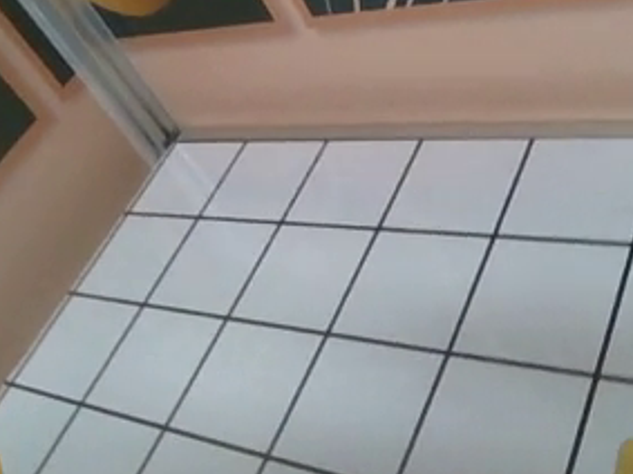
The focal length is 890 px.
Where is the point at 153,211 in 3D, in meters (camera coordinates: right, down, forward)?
(-0.162, -0.026, 0.871)

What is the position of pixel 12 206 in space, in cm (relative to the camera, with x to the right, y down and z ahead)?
(-30.0, -3.0, 86.2)

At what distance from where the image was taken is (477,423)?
0.56 m

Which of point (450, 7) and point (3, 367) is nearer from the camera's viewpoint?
point (450, 7)

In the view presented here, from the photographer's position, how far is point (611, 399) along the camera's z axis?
52.8 cm

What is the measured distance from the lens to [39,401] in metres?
0.76

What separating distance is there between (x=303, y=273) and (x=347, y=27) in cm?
21.1

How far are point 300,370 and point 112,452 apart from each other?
6.33 inches

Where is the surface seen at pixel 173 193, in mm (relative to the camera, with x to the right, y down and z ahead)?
(-143, -44, 876)

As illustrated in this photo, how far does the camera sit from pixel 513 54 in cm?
68.2

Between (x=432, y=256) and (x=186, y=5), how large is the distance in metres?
0.34

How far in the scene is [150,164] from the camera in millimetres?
989

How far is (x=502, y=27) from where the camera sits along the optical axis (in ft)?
2.19

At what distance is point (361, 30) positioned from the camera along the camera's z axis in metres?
0.73

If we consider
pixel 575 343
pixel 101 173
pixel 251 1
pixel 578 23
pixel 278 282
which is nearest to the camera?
pixel 575 343

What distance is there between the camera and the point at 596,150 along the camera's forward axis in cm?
65.7

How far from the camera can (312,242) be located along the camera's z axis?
28.91 inches

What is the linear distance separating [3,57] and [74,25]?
82 mm

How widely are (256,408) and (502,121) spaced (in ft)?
0.99

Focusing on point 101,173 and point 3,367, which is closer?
point 3,367

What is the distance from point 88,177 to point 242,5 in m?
0.28

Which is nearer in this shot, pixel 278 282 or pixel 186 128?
pixel 278 282

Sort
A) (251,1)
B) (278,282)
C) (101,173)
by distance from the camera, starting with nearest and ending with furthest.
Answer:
1. (278,282)
2. (251,1)
3. (101,173)
